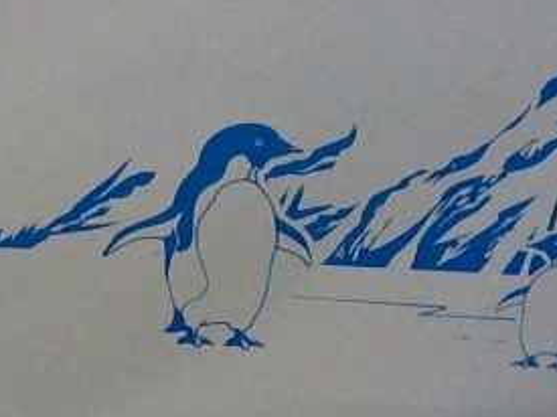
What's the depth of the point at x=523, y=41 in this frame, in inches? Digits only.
14.6
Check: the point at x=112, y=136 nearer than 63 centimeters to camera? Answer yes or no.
Yes.
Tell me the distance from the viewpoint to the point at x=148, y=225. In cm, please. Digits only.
40.4
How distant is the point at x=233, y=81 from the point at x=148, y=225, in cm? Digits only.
8.4
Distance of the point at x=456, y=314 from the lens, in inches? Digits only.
16.9
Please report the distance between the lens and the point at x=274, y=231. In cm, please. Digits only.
40.6
